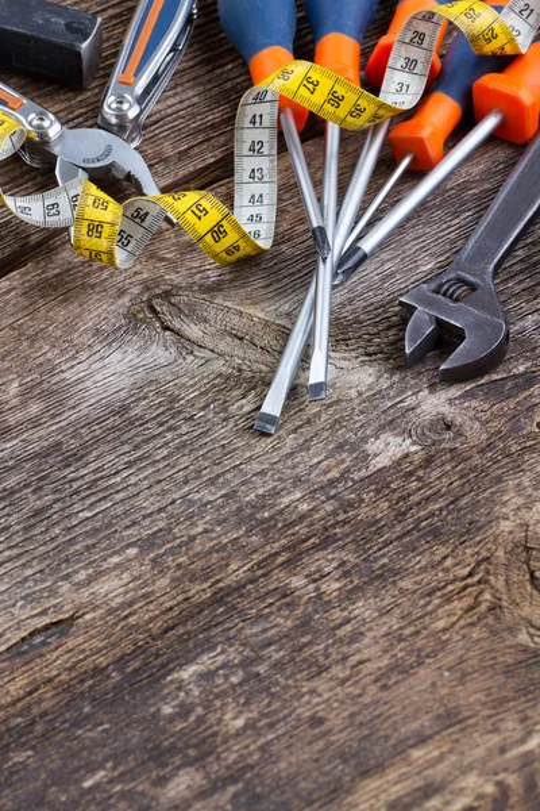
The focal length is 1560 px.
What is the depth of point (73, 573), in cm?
53.9
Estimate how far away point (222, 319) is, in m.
0.603
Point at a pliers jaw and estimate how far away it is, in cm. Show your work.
Pixel: (92, 157)
Edges: (26, 143), (150, 172)
Span in pixels = √((150 − 26)² + (172 − 143)²) = 127 px
Actual span ≈ 5.2 cm
Depth = focal length × actual span ÷ span in pixels = 1560 × 5.2 ÷ 127 = 63.9 cm
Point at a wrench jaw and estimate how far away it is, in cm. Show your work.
Pixel: (452, 329)
Edges: (400, 304), (505, 352)
Span in pixels = √((505 − 400)² + (352 − 304)²) = 115 px
Actual span ≈ 4.3 cm
Depth = focal length × actual span ÷ span in pixels = 1560 × 4.3 ÷ 115 = 58.3 cm
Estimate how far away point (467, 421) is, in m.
0.568
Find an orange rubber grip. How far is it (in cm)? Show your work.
Pixel: (272, 66)
Edges: (262, 50), (303, 129)
Span in pixels = √((303 − 262)² + (129 − 50)²) = 89 px
Actual span ≈ 3.7 cm
Depth = focal length × actual span ÷ span in pixels = 1560 × 3.7 ÷ 89 = 64.9 cm
